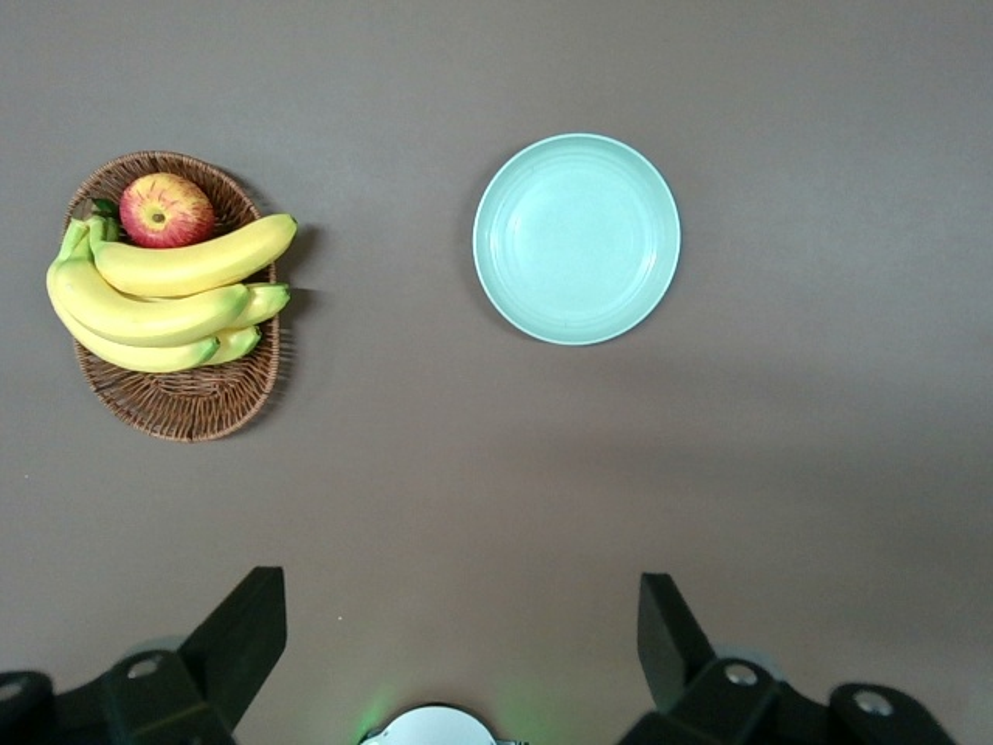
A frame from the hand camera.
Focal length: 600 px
Estimate the mint-green plate's real width, not how big it looks in the image. Use centimetres. Roughly is fine. Use a full sentence.
Answer: The mint-green plate measures 20cm across.
What's the straight distance from the mint-green plate @ 577,218 over to the brown wicker basket @ 197,404 (centimetres)? Roughly is fine. Use a full sentence.
Answer: Between the mint-green plate @ 577,218 and the brown wicker basket @ 197,404, the distance is 43cm.
Guess how far the brown wicker basket is from the lens. Use centimetres. Roughly is fine. Use a full sentence.
Answer: From the lens, the brown wicker basket is about 62cm away.
Say the depth of the mint-green plate. Use centimetres. Roughly is fine. Use a full sentence.
Answer: In this image, the depth of the mint-green plate is roughly 59cm.
